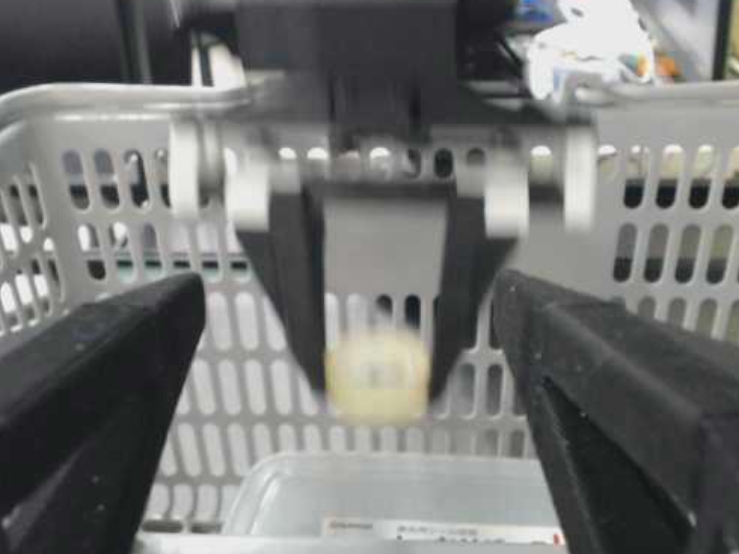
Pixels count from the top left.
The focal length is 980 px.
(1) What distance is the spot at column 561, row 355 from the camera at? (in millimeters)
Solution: 122 millimeters.
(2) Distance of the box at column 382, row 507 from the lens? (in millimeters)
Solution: 429 millimeters.
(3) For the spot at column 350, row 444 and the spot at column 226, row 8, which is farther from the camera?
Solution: The spot at column 350, row 444.
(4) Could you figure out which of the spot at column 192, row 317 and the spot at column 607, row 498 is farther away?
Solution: The spot at column 192, row 317.
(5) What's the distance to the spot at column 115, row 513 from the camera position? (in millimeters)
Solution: 119 millimeters.
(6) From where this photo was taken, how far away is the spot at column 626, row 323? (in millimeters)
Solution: 120 millimeters.
